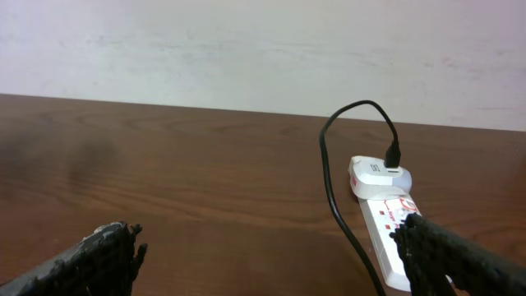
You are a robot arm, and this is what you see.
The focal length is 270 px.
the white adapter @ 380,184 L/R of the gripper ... Right.
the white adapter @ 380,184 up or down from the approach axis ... Down.
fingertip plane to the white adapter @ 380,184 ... 8 inches.
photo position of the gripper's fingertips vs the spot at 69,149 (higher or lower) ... Lower.
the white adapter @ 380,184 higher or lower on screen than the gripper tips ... Higher.
